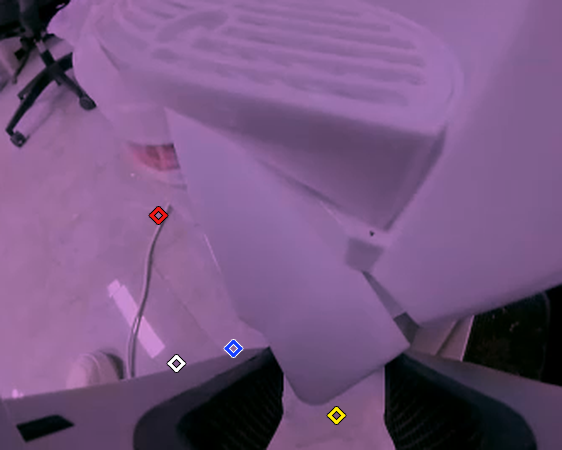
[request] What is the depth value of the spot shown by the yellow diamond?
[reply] about 36 centimeters
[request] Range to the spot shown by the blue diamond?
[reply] about 44 centimeters
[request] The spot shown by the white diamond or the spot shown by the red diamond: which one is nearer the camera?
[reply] the spot shown by the white diamond
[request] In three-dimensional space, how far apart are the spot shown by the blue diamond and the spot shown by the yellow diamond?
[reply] about 21 centimeters
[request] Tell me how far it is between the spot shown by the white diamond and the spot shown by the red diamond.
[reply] about 33 centimeters
